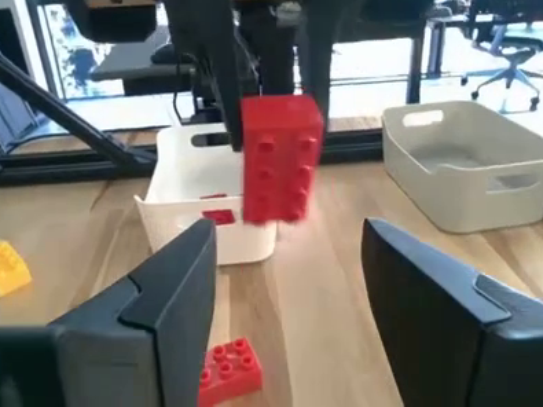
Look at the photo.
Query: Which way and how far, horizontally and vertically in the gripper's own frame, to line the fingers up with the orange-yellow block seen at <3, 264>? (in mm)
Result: 255 mm to the left, 193 mm down
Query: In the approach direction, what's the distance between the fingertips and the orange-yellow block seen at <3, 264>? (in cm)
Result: Approx. 27.6 cm
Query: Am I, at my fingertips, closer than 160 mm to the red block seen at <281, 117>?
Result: Yes
